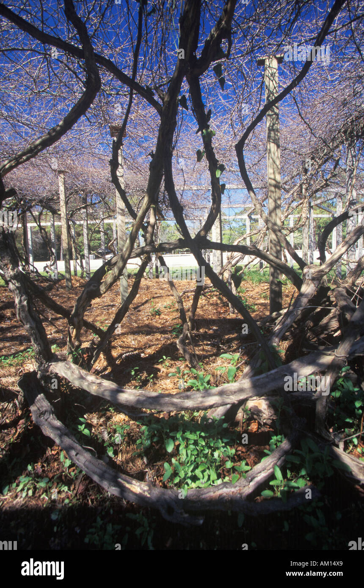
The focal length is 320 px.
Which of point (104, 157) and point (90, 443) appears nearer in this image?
point (90, 443)

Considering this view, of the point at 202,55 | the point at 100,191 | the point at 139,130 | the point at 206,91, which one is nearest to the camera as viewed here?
the point at 202,55

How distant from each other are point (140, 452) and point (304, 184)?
579 centimetres

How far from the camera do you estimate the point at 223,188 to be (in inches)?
120

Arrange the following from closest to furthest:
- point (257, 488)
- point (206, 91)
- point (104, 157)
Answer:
point (257, 488) < point (206, 91) < point (104, 157)

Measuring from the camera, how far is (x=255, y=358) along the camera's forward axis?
275 cm

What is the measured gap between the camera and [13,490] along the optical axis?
93.6 inches

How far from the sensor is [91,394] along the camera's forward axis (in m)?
2.90

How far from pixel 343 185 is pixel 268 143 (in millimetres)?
7056

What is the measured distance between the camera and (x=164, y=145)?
258cm

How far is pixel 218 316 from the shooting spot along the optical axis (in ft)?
16.0

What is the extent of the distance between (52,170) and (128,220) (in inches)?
211

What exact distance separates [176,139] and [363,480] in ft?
10.5

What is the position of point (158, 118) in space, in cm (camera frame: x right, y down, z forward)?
(-37, -276, 500)

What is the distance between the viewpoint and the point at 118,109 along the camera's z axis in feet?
14.0

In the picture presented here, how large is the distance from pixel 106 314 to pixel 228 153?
3.80 meters

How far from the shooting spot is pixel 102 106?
12.0 feet

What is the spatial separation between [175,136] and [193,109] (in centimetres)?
216

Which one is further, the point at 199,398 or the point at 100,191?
the point at 100,191

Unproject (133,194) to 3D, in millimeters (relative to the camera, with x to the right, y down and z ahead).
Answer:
(-1621, -3333, 10672)

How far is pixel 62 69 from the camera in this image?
3.52 m

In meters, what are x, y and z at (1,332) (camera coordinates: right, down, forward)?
(-3.02, 0.64, 5.34)

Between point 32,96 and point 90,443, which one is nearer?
point 90,443
